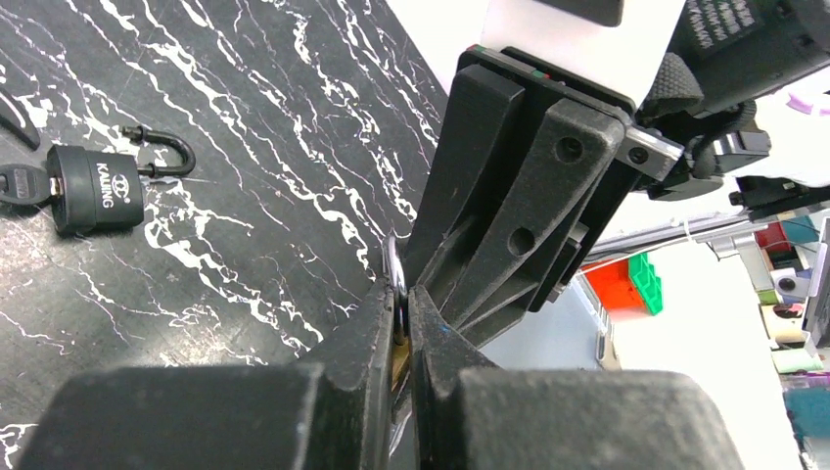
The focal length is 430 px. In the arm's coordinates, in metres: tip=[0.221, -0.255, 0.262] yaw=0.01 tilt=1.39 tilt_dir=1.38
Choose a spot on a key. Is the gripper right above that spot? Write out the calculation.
Key: at (24, 180)
Going straight down, the gripper lands at: (150, 358)
Gap right in the picture: about -0.101 m
Gap up in the picture: about 0.095 m
Picture right, in the arm's axes = (cos(yaw), sin(yaw)) = (cos(0.01), sin(0.01)) = (1.000, 0.010)
Picture up, in the arm's axes = (-sin(yaw), cos(yaw)) = (-0.010, 1.000)
Move = gap right * picture right + gap up * picture up = -0.101 * (1.000, 0.010) + 0.095 * (-0.010, 1.000) = (-0.102, 0.094) m
New position = tip + move = (0.221, -0.255) + (-0.102, 0.094) = (0.119, -0.161) m
Distance to move = sqrt((-0.102)^2 + 0.094^2) = 0.139 m
Lined up (within 0.02 m)? 0.139 >= 0.02, so no
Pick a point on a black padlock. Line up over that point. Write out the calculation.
Black padlock: at (99, 193)
Going straight down, the gripper lands at: (150, 358)
Gap right in the picture: about -0.064 m
Gap up in the picture: about 0.099 m
Picture right, in the arm's axes = (cos(yaw), sin(yaw)) = (cos(0.01), sin(0.01)) = (1.000, 0.010)
Picture up, in the arm's axes = (-sin(yaw), cos(yaw)) = (-0.010, 1.000)
Move = gap right * picture right + gap up * picture up = -0.064 * (1.000, 0.010) + 0.099 * (-0.010, 1.000) = (-0.065, 0.098) m
New position = tip + move = (0.221, -0.255) + (-0.065, 0.098) = (0.156, -0.157) m
Distance to move = sqrt((-0.065)^2 + 0.098^2) = 0.118 m
Lined up already (within 0.02 m)? 0.118 >= 0.02, so no
